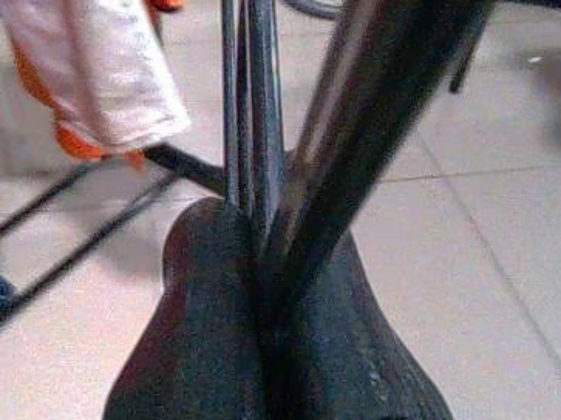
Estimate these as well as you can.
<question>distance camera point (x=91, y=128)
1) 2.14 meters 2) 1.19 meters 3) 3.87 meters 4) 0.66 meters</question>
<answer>4</answer>
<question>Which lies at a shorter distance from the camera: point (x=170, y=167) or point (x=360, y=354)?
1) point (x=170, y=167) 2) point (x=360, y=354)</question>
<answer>2</answer>
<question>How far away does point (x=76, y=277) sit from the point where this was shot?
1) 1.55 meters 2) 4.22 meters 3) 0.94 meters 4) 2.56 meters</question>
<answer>3</answer>
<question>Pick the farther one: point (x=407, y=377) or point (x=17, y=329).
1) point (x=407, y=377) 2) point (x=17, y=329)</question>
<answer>2</answer>
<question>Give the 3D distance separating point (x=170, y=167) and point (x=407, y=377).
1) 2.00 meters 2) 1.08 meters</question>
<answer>2</answer>
